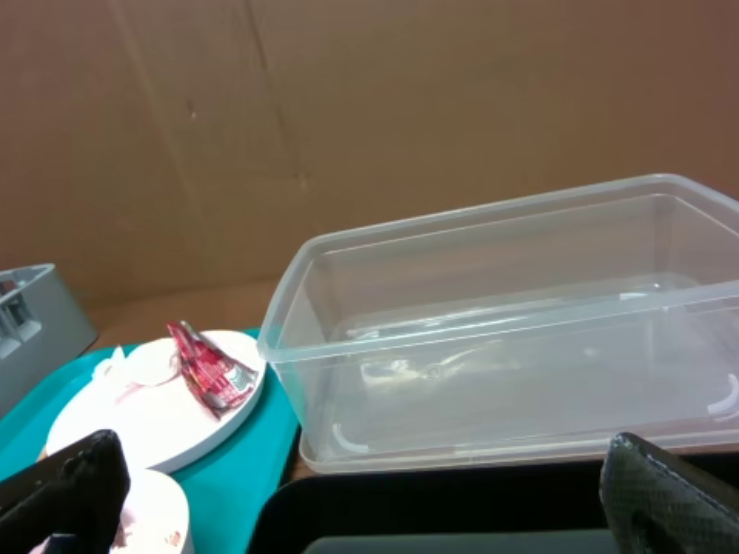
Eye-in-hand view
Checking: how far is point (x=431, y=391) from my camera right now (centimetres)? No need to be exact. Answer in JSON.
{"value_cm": 32}
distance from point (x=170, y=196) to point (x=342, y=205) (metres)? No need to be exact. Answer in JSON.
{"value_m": 0.22}
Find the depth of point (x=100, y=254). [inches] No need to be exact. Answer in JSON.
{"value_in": 27}
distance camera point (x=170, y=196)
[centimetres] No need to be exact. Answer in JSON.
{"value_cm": 62}
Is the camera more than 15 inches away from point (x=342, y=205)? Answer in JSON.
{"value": true}
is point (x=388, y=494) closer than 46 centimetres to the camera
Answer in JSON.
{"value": true}
